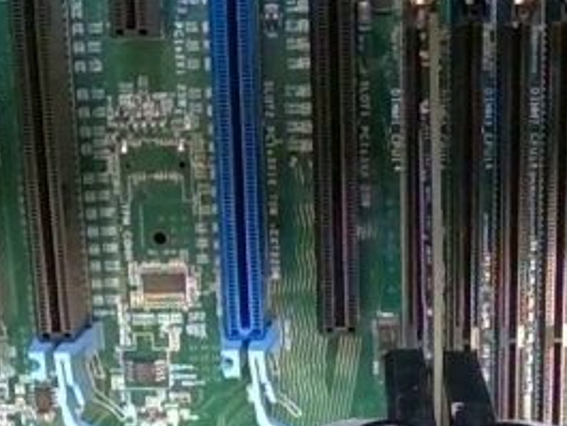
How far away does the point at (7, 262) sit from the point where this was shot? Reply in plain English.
Around 7.7 in.
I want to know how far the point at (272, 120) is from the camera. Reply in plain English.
7.2 in or so.
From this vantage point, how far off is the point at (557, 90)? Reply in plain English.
I'd say 6.8 in.
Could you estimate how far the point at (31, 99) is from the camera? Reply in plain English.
That's 7.0 in.
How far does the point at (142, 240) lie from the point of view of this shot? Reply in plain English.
It's roughly 7.6 in from the lens.
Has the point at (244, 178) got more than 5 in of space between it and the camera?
yes
